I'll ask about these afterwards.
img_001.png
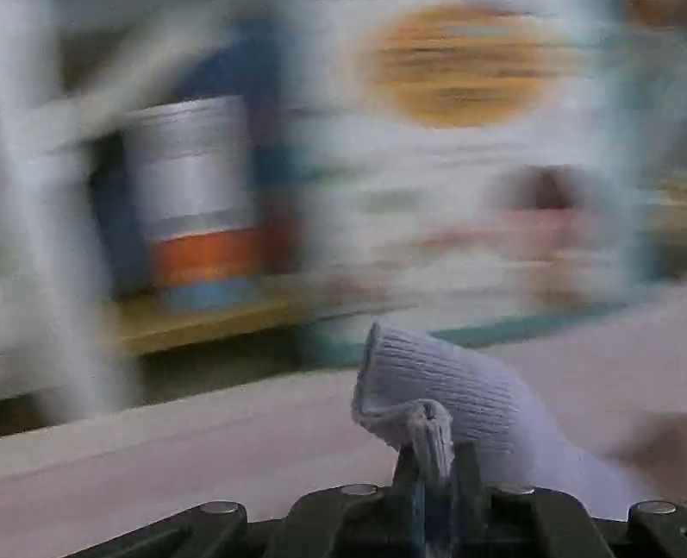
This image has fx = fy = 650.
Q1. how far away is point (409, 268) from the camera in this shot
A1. 423 millimetres

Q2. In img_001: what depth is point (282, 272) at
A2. 450 millimetres

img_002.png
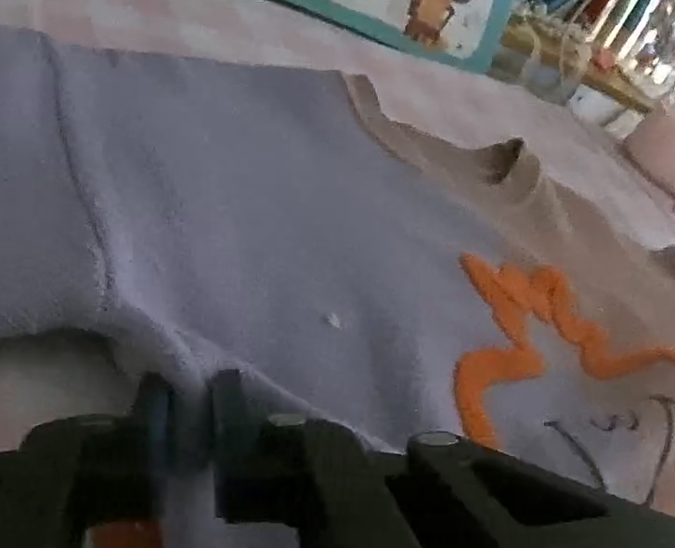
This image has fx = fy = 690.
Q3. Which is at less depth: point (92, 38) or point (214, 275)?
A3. point (214, 275)

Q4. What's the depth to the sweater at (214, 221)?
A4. 214 millimetres

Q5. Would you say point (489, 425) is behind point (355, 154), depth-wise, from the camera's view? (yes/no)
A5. no

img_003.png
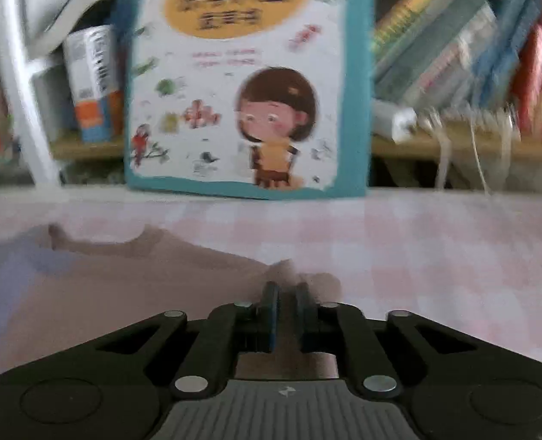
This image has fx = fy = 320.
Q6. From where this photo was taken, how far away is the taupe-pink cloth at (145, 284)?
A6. 169 millimetres

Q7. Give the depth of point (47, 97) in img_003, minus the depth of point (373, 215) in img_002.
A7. 72 millimetres

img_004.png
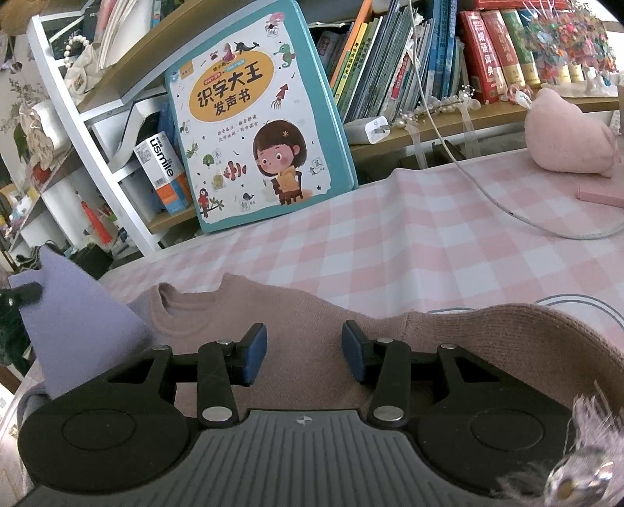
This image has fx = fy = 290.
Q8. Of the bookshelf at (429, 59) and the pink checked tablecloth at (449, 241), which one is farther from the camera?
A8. the bookshelf

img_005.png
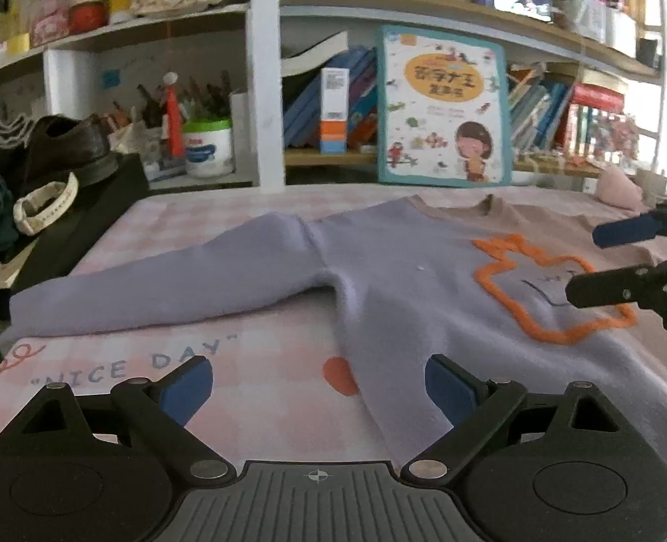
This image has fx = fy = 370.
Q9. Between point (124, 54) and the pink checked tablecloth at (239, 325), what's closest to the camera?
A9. the pink checked tablecloth at (239, 325)

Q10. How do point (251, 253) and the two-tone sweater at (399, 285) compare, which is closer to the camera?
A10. the two-tone sweater at (399, 285)

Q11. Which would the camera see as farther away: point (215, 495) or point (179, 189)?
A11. point (179, 189)

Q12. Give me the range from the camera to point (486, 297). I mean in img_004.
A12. 144 millimetres

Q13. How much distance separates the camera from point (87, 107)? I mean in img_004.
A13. 370 millimetres

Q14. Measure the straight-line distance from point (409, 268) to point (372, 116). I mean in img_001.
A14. 104 millimetres

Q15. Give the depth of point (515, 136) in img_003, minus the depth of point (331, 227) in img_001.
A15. -162 millimetres

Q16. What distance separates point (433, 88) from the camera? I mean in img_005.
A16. 563 millimetres

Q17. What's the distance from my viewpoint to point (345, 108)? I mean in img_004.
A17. 364 millimetres

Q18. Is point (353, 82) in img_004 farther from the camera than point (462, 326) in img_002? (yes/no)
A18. yes

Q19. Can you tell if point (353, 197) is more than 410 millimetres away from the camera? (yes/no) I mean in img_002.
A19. no

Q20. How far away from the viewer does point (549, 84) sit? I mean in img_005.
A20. 655 millimetres

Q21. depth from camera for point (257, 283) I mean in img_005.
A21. 296 millimetres

